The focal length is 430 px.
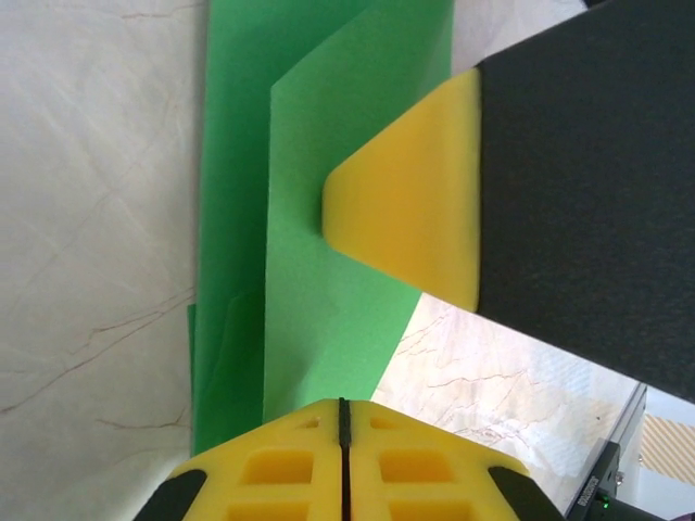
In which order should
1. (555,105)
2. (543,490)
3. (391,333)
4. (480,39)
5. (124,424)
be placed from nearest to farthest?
(555,105)
(124,424)
(391,333)
(480,39)
(543,490)

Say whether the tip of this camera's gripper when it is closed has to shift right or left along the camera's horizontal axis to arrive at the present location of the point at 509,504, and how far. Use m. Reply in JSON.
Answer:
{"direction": "right", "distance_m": 0.021}

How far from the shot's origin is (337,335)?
0.368ft

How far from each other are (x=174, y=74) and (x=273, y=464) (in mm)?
75

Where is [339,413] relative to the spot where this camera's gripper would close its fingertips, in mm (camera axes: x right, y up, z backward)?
(-1, 6, 11)

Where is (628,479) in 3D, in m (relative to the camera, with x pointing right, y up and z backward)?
(0.366, -0.277, -0.538)

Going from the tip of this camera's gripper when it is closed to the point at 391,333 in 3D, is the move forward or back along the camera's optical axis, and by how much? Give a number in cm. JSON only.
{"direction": "forward", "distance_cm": 4.3}

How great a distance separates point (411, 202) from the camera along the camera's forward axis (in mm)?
69

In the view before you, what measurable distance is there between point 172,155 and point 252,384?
56mm

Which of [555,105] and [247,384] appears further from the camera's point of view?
[247,384]

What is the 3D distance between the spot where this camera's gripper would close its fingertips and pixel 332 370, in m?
0.02

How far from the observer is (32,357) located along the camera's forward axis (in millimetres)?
71

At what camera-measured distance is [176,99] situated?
8.3cm

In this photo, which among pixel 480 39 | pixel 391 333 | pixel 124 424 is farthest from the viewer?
pixel 480 39

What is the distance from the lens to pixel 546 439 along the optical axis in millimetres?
286

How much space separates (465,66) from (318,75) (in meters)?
0.09

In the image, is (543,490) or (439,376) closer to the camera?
(439,376)

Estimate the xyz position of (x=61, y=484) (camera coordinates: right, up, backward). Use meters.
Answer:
(-0.050, -0.040, -0.076)

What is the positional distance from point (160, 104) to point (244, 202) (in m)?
0.03

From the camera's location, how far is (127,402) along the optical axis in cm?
8.3

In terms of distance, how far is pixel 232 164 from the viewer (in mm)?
93

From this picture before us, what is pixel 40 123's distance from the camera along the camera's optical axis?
0.07 metres

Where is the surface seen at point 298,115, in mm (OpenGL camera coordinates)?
(-9, 32, -92)

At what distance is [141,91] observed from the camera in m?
0.08

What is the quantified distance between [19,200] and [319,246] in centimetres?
5.7

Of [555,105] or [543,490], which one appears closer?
[555,105]

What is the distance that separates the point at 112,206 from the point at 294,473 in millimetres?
57
